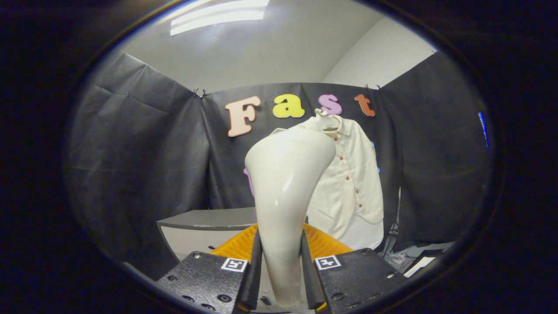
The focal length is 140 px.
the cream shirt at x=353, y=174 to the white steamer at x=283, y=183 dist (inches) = 21.5
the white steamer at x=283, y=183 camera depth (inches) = 4.4
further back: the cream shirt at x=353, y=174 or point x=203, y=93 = point x=203, y=93
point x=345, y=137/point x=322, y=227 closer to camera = point x=322, y=227
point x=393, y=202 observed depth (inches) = 35.5
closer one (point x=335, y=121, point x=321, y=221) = point x=321, y=221
